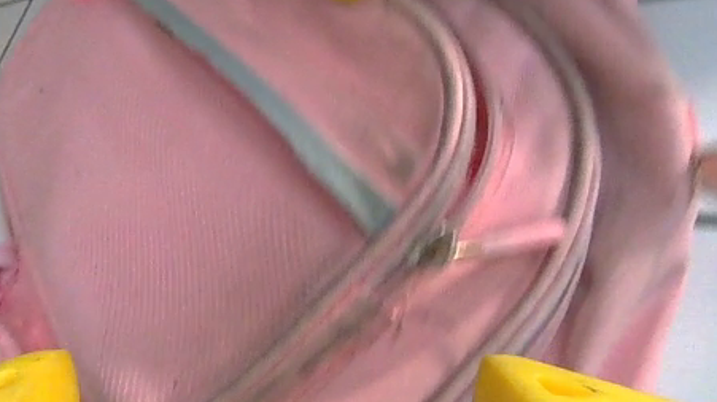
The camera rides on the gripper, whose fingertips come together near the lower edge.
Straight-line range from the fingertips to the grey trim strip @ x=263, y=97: 9.5 cm.
